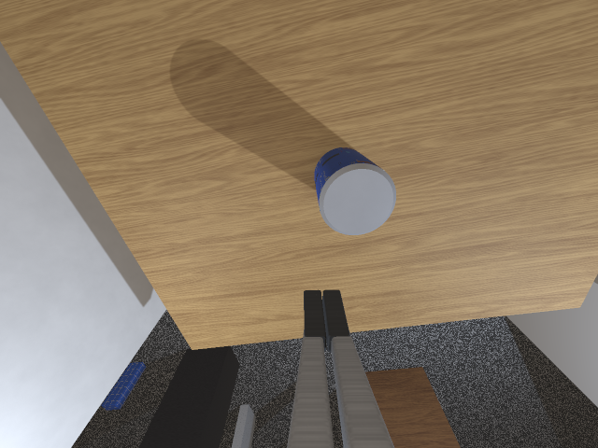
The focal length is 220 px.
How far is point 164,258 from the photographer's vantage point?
37.9 cm

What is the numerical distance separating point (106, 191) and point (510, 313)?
0.726 metres

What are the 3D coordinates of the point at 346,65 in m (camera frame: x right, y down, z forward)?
(0.054, -0.181, 0.254)

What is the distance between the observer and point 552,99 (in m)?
0.266

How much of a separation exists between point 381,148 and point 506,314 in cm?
41.7

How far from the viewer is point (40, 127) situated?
1.328ft

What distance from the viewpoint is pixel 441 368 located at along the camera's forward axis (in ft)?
5.996

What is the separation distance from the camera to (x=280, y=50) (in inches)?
9.81

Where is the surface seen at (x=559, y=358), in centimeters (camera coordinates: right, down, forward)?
(137.6, 71.4, 118.0)

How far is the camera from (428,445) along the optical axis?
4.637 ft

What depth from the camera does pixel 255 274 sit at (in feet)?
1.287

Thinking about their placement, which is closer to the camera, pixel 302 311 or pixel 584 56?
pixel 584 56

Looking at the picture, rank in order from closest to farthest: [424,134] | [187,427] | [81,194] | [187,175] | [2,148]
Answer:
[424,134] < [187,175] < [2,148] < [81,194] < [187,427]

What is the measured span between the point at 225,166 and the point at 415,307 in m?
0.415

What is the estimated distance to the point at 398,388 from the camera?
1.714 m

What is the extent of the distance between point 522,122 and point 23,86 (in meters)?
0.776

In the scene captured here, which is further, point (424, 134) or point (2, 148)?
point (2, 148)
